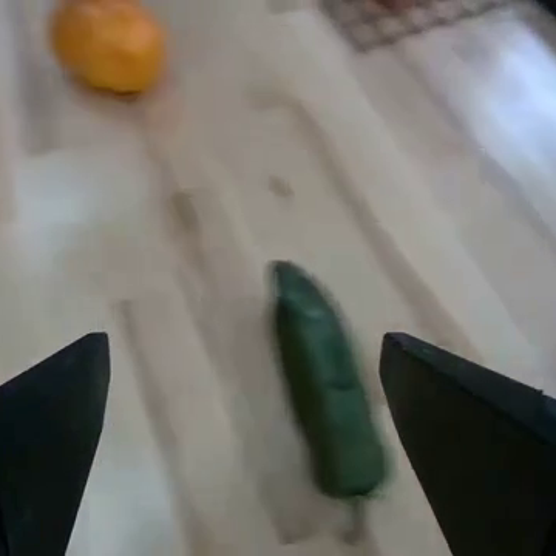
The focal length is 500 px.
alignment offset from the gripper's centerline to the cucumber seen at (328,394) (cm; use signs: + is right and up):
(5, -8)
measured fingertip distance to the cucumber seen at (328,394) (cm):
15
